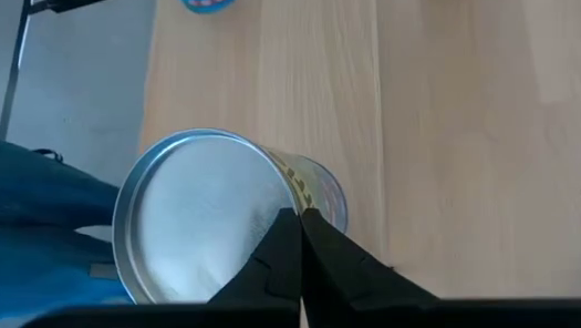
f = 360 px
farther from camera: the spot at column 573, row 181 than the spot at column 387, row 22?
no

